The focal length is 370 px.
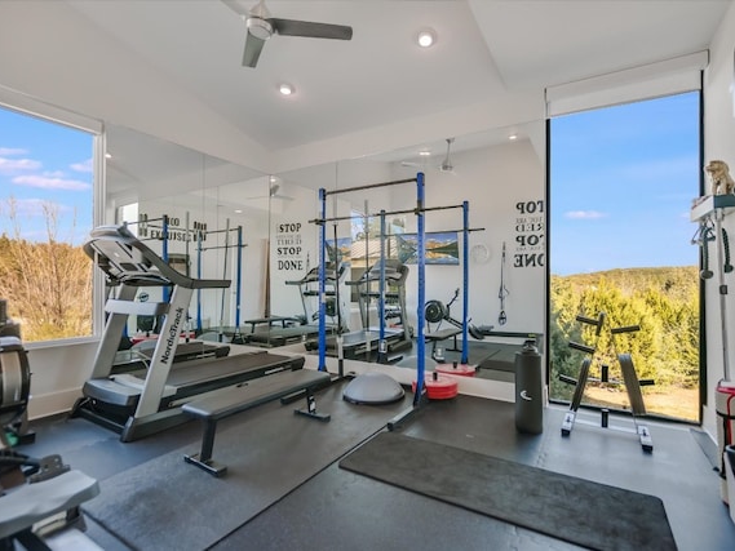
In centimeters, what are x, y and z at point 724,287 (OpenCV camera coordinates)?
(229, 7, 229)

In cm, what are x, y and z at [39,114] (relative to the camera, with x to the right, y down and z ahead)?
(-309, -153, 367)

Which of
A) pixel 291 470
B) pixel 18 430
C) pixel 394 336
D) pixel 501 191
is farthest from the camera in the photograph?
pixel 394 336

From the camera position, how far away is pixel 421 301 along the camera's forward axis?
3.63 m

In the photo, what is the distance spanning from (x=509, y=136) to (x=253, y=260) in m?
4.22

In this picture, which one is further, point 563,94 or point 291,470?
point 563,94

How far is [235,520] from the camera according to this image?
1987 millimetres

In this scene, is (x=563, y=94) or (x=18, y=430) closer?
(x=18, y=430)

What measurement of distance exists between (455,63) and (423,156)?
1245 mm

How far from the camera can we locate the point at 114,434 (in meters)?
3.19

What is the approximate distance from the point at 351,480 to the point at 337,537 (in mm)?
532

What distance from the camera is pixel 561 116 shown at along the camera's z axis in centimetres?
385

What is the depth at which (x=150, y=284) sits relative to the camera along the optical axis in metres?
3.36

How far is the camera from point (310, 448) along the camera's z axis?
2.84 meters

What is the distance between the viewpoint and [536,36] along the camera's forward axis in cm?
312

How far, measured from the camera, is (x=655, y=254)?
3.31m

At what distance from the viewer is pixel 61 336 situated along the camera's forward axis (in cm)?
386

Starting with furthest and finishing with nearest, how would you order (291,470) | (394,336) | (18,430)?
(394,336), (291,470), (18,430)

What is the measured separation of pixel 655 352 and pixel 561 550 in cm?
268

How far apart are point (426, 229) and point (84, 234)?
3947 millimetres

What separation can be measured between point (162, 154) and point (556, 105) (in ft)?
15.2

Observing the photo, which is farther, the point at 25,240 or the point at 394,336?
the point at 394,336

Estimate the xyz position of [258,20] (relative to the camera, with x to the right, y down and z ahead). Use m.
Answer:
(-0.80, -1.91, 2.82)
